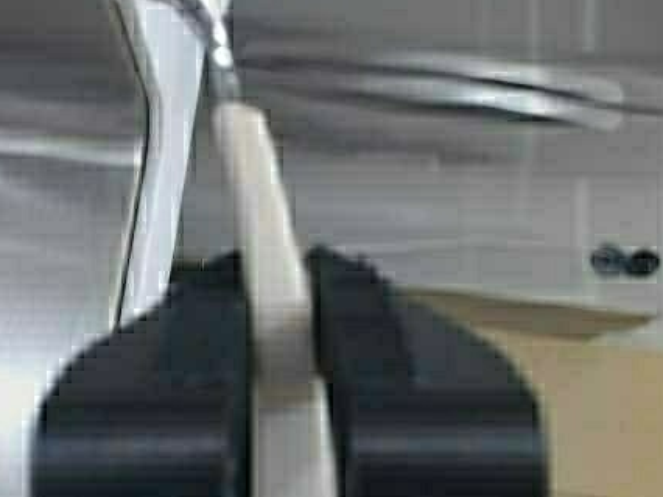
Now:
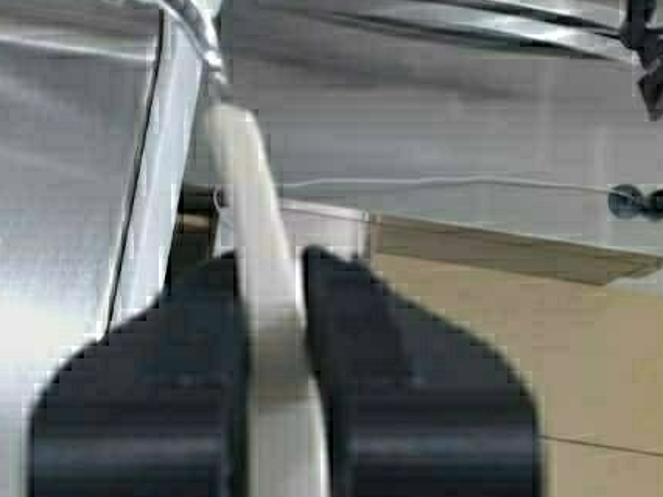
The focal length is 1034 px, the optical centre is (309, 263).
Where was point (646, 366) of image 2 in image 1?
[636, 421]
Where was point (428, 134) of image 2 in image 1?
[414, 200]
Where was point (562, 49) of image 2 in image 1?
[536, 119]
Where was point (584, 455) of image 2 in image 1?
out of view
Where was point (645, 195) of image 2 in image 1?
[627, 258]
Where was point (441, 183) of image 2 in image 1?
[427, 247]
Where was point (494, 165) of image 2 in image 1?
[478, 229]
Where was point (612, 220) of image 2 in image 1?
[597, 282]
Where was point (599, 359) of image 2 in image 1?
[589, 414]
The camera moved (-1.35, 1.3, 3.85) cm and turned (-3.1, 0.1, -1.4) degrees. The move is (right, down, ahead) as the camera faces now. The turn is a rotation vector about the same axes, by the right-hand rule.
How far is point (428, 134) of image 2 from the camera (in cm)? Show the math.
Match in image 1: (414, 200)
Lens distortion: small
Without the rotation = (414, 200) rotated by (3.1, -0.1, 1.4) degrees = (415, 146)
Shift in x = 415 - 428 = -13 px
Pixels from centre = 415 - 309 = 106 px
Depth = (focal length * move right - pixels from centre * move ahead) / shift = (1034 * (-1.35) - 106 * 3.85) / (-13) = (-1395.9 - 408.1) / (-13) = -1804 / (-13) = 138.8 cm
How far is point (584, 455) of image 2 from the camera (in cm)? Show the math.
Match in image 1: out of view, so can't triangulate
Depth: about 146.2 cm
